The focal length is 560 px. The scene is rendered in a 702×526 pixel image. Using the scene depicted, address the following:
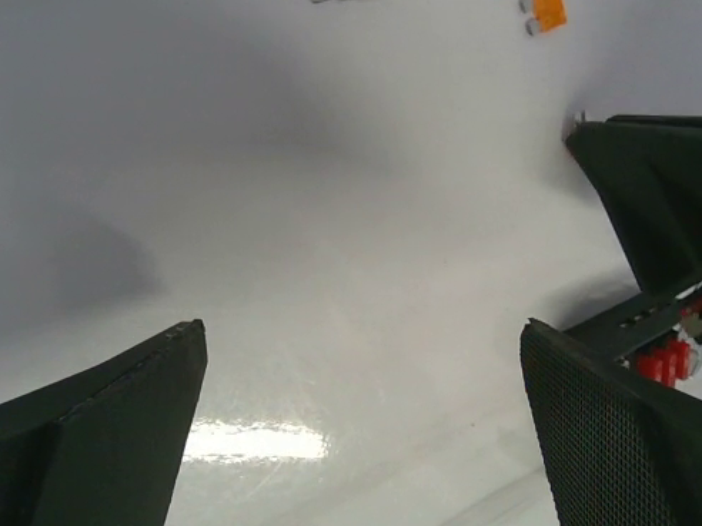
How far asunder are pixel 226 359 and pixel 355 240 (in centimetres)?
5.9

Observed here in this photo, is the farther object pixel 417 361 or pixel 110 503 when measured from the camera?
pixel 417 361

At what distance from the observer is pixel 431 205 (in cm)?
21.0

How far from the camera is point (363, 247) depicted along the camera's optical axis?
7.78 inches

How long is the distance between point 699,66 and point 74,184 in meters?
0.299

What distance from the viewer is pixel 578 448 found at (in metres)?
0.109

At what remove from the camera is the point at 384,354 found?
21.3 centimetres

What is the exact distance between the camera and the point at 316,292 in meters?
0.192

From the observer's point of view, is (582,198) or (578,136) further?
(582,198)

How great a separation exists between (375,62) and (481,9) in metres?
0.051

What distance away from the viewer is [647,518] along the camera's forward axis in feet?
0.270

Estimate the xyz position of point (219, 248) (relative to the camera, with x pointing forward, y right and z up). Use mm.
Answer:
(171, -40, 4)

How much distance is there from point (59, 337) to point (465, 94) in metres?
0.157

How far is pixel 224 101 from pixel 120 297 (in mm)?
63

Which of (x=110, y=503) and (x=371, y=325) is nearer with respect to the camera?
(x=110, y=503)

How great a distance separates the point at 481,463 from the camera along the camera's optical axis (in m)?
0.256

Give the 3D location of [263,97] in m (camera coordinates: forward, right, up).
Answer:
(0.168, -0.026, 0.050)

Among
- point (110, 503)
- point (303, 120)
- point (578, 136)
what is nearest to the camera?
point (110, 503)

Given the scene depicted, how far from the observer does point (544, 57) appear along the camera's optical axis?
0.224 metres

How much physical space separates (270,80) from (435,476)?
0.578ft

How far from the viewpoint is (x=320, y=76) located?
0.577 ft

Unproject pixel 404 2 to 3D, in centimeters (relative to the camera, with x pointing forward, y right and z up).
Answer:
(18.6, 1.8, 8.8)

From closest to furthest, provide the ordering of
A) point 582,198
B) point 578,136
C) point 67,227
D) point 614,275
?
point 67,227 → point 578,136 → point 582,198 → point 614,275
